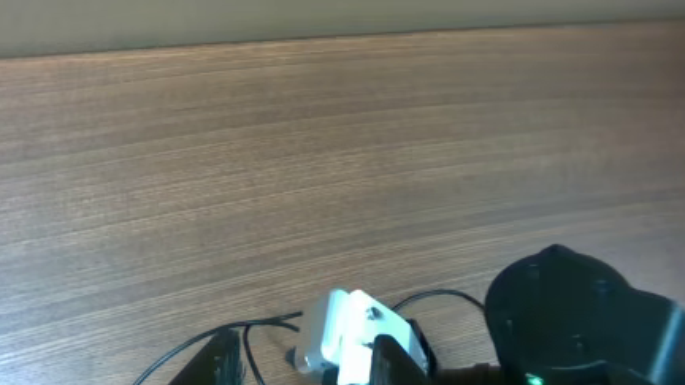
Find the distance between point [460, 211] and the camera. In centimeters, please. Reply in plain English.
The camera sees point [460, 211] at a depth of 49.5 cm.
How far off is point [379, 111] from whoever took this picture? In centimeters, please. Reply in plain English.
The camera sees point [379, 111] at a depth of 52.1 cm.
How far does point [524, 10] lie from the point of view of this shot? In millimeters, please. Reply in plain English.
The estimated depth of point [524, 10] from the camera is 607 mm.
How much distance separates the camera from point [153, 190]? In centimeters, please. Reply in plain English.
The camera sees point [153, 190] at a depth of 43.6 cm.
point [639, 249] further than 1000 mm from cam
no
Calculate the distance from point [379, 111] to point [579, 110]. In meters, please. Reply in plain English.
The estimated distance from point [579, 110] to point [379, 111] is 0.233 m.
